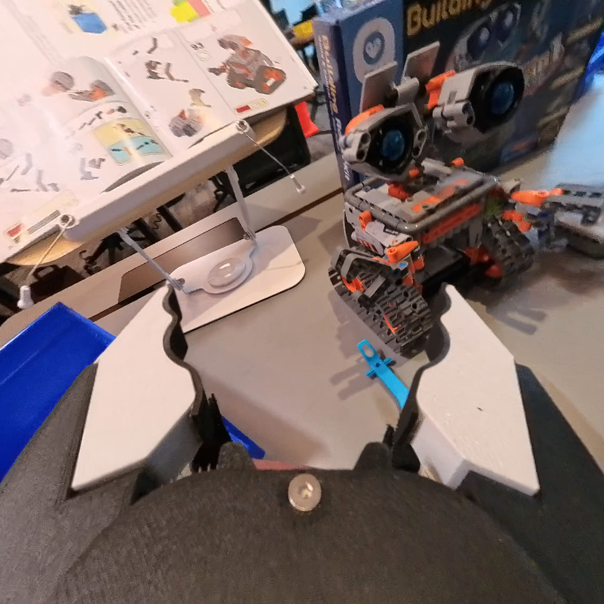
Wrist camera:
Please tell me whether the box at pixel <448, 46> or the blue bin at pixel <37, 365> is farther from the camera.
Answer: The blue bin
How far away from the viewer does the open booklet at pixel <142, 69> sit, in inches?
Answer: 11.2 inches
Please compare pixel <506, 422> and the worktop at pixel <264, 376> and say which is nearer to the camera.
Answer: Pixel <506, 422>
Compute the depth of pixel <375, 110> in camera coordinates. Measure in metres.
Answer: 0.184 metres
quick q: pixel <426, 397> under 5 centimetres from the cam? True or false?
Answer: False
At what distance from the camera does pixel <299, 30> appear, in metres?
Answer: 3.387 metres
